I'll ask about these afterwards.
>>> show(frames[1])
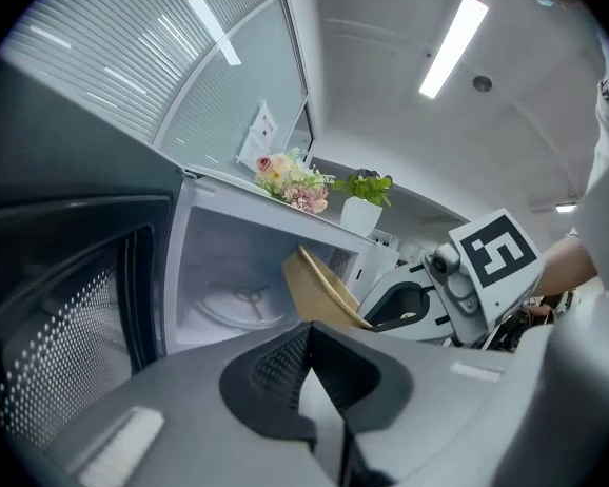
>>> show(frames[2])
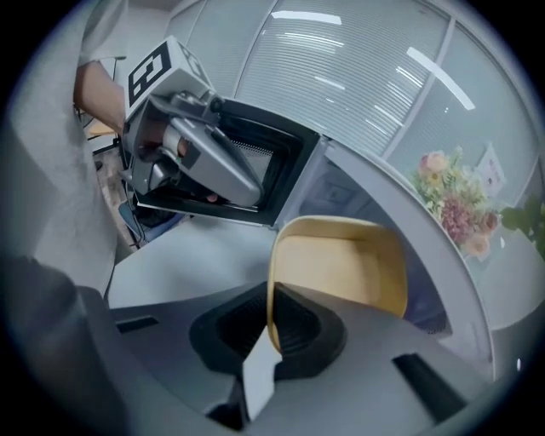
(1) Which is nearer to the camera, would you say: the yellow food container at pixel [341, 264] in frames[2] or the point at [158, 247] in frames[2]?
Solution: Closer: the yellow food container at pixel [341, 264] in frames[2]
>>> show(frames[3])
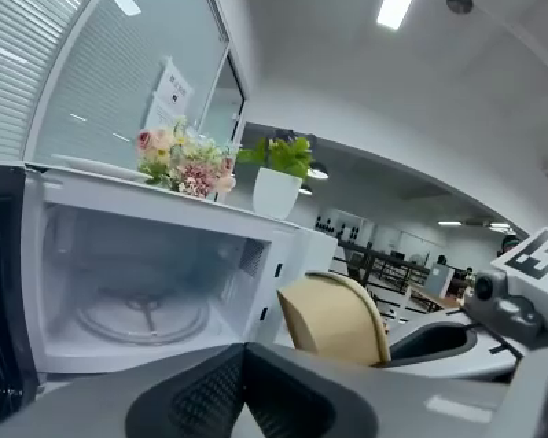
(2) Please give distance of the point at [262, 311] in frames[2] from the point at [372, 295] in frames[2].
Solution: 158 mm or so.
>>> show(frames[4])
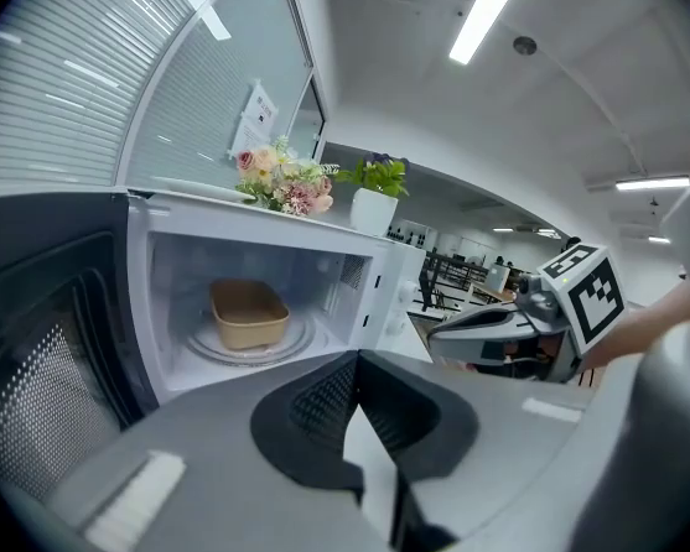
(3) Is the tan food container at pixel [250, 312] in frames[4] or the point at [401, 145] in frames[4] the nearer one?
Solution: The tan food container at pixel [250, 312] in frames[4] is in front.
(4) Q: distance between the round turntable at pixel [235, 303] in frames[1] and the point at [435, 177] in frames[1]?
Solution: Around 3238 mm.
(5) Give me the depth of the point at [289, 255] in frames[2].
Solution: 140 mm.
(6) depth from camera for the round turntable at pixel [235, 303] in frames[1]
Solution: It's 289 mm away.
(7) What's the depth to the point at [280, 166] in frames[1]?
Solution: I'd say 272 mm.
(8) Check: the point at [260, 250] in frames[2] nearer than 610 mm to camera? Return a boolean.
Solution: true
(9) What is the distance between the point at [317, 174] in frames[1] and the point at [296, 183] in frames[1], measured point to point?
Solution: ~50 mm
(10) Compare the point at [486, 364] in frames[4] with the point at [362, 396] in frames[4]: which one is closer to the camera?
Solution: The point at [362, 396] in frames[4] is closer.
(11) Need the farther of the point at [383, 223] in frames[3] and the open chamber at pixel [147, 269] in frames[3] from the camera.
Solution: The point at [383, 223] in frames[3] lies farther out.
